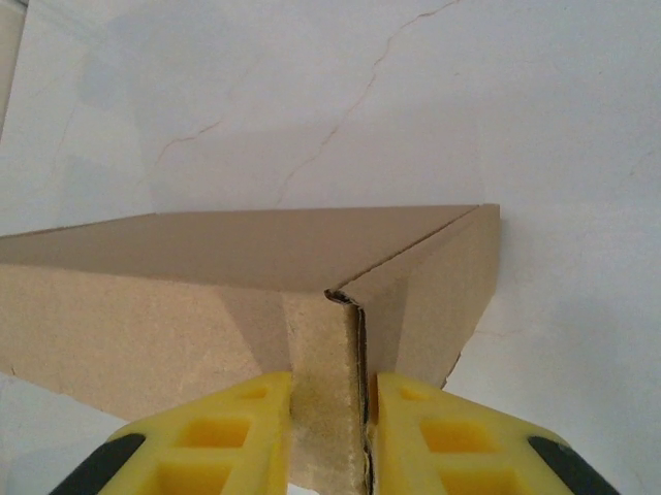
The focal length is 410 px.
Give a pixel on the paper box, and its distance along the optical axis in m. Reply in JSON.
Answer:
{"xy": [238, 258], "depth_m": 0.135}

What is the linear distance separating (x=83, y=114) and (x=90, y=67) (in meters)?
0.064

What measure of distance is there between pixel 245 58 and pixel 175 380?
0.315 m

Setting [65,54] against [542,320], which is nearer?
[542,320]

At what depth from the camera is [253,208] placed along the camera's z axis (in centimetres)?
32.3

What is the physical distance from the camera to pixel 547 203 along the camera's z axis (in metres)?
0.215

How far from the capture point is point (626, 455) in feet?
0.599

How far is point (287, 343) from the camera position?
0.305 ft

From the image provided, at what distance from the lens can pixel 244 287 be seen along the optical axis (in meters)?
0.098

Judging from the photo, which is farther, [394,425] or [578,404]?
[578,404]

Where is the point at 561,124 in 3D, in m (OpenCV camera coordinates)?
(0.126, -0.067, 0.218)

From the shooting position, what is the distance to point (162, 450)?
6.0cm

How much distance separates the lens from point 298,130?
0.311 m

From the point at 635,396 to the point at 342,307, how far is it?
18.0 cm

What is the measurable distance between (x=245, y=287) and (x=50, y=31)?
2.293 ft

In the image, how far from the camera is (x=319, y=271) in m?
0.108

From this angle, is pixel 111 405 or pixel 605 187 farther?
pixel 605 187

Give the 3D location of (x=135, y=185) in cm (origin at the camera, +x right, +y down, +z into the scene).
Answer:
(-19.6, -6.4, 41.1)
